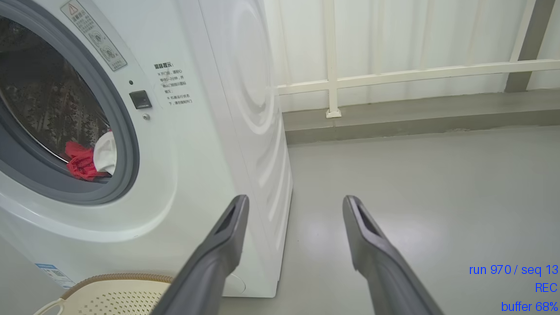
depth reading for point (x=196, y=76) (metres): 0.268
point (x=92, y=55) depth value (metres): 0.294
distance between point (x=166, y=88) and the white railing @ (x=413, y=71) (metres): 1.127
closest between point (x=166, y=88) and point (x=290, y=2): point (x=166, y=88)
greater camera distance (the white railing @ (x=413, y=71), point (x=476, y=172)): white railing @ (x=413, y=71)
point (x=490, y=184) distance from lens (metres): 0.709
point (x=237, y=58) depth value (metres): 0.384
